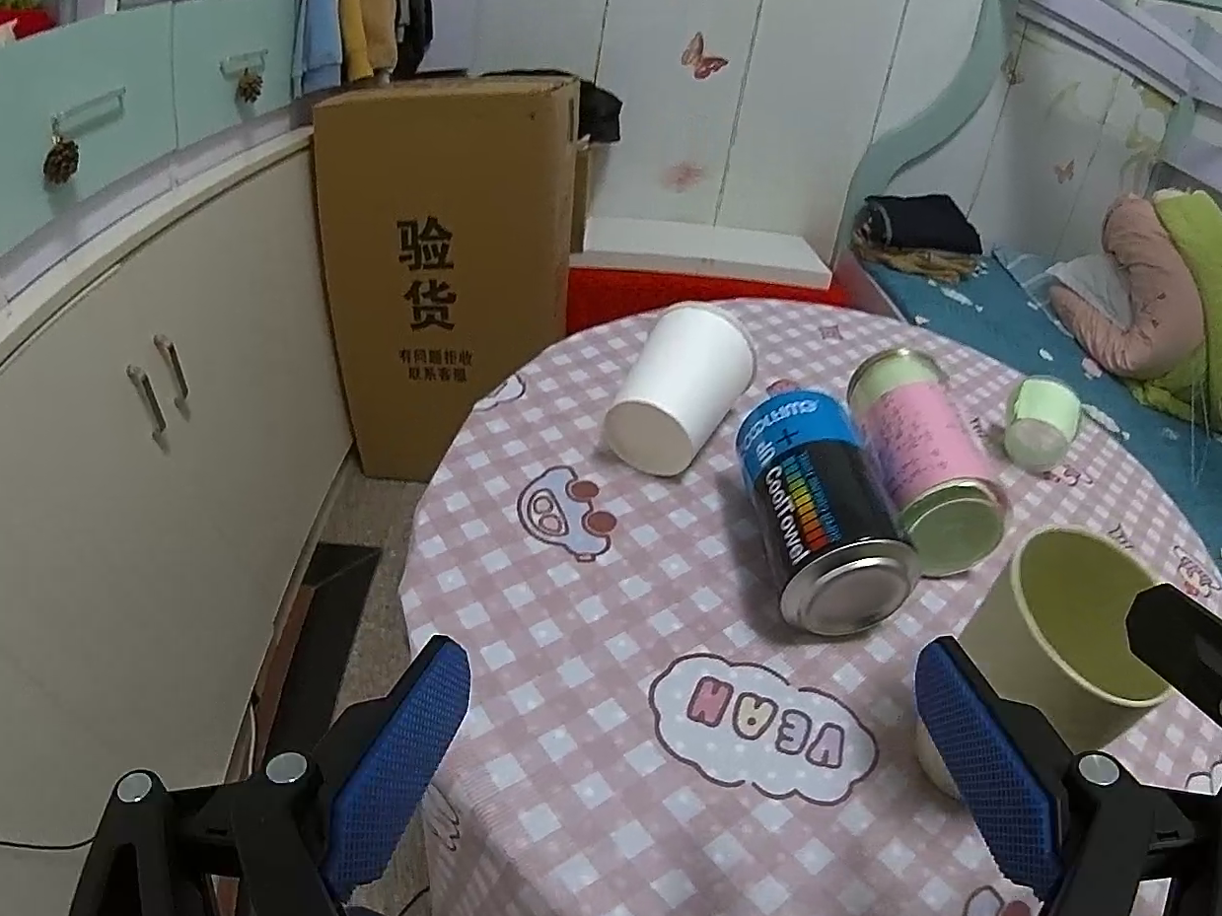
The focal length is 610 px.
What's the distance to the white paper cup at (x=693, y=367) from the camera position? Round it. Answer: Approx. 33 cm
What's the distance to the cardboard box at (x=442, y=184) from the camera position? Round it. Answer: Approx. 85 cm
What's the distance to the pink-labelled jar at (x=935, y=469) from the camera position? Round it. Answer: Approx. 28 cm
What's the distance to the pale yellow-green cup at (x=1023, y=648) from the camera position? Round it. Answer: Approx. 16 cm
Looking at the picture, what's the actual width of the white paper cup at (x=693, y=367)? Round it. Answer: Approx. 6 cm
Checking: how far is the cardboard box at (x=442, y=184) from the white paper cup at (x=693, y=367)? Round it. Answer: Approx. 78 cm
